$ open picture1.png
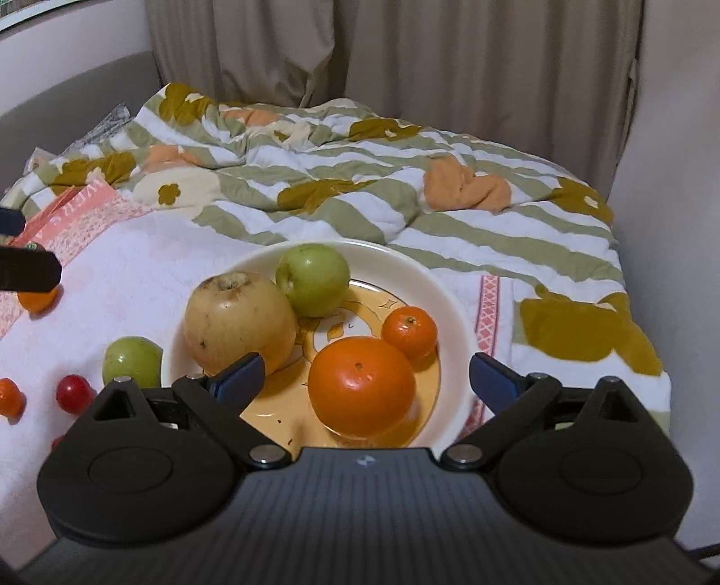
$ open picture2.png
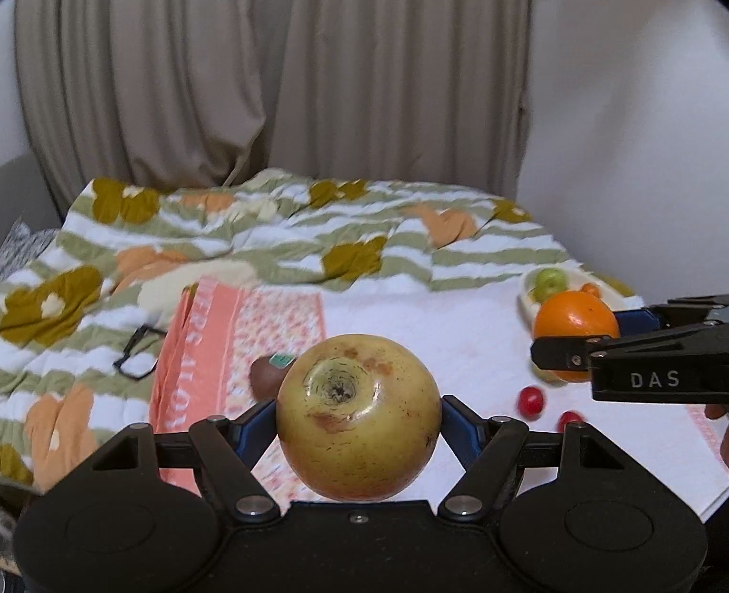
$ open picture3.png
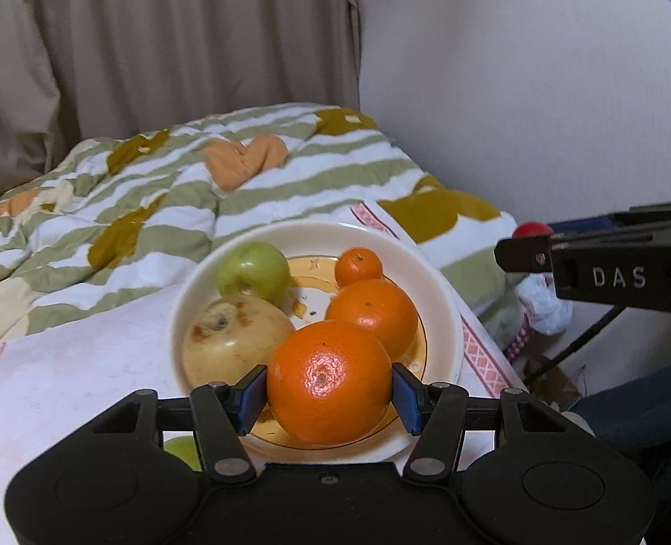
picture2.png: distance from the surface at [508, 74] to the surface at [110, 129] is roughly 1.671 m
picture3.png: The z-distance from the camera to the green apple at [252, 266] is 0.221 m.
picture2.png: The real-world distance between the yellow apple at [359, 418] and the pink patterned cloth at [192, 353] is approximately 0.327 m.
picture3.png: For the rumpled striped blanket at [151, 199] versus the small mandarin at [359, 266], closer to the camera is the small mandarin.
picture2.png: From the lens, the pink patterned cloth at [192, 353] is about 0.373 m away.
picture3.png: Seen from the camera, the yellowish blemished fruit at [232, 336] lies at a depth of 0.165 m.
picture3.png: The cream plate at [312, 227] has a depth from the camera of 0.281 m.
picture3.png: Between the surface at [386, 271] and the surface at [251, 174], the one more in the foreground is the surface at [386, 271].
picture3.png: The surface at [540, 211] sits 0.643 m from the camera.
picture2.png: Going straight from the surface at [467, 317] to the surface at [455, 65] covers 1.310 m.
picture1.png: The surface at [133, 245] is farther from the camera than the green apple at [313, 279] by 0.099 m.
